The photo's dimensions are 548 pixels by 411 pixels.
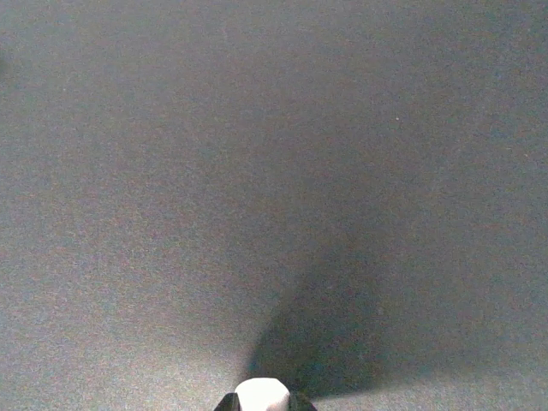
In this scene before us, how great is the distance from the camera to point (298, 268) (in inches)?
4.53

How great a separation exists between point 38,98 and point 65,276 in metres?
0.063

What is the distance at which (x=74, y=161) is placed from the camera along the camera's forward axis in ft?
0.406

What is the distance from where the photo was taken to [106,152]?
0.123 m

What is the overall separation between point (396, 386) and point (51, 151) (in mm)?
135

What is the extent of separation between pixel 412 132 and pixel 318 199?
35 millimetres

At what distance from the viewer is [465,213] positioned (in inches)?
4.40

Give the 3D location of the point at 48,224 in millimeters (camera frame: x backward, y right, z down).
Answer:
(-123, -78, 7)

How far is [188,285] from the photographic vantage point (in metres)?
0.118

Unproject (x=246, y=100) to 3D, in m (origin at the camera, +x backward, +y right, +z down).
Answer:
(-0.119, -0.009, -0.034)

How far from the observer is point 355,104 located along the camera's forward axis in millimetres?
116

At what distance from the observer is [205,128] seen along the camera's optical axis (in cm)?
12.0

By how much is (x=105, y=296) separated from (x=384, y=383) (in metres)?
0.092

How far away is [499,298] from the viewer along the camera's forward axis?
0.110 metres

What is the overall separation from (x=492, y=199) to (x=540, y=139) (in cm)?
2.2

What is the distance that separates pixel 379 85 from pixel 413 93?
1.0 centimetres

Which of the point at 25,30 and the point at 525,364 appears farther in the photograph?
the point at 25,30

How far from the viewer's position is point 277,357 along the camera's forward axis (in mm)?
114

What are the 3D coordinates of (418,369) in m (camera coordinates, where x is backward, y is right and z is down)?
(-0.110, 0.042, 0.048)
